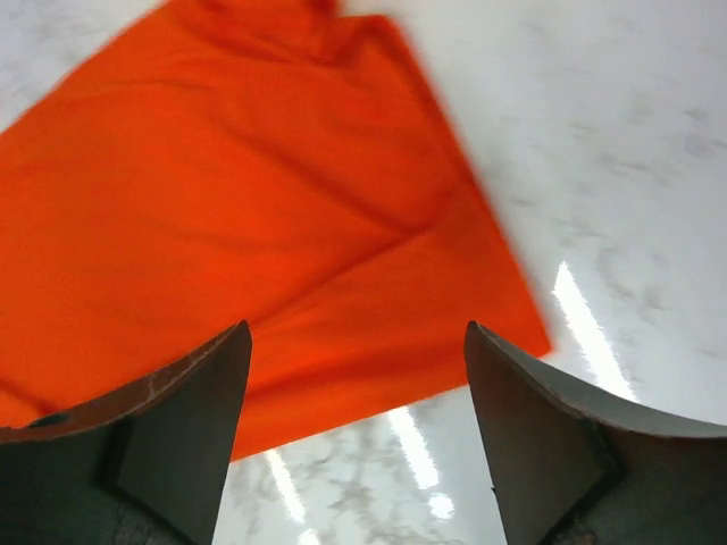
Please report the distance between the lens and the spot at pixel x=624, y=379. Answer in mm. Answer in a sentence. The depth of the spot at pixel x=624, y=379 is 242 millimetres.
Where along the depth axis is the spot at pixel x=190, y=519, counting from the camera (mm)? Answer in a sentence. The camera depth at the spot at pixel x=190, y=519 is 97 millimetres.
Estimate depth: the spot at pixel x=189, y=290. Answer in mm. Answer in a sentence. The estimated depth of the spot at pixel x=189, y=290 from the camera is 331 millimetres.
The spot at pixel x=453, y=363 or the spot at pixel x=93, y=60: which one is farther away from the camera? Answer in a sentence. Ranking the spot at pixel x=453, y=363 and the spot at pixel x=93, y=60 by depth, the farther comes out as the spot at pixel x=93, y=60.
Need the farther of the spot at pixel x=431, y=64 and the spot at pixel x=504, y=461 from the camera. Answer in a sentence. From the camera's viewpoint, the farther of the spot at pixel x=431, y=64 and the spot at pixel x=504, y=461 is the spot at pixel x=431, y=64.
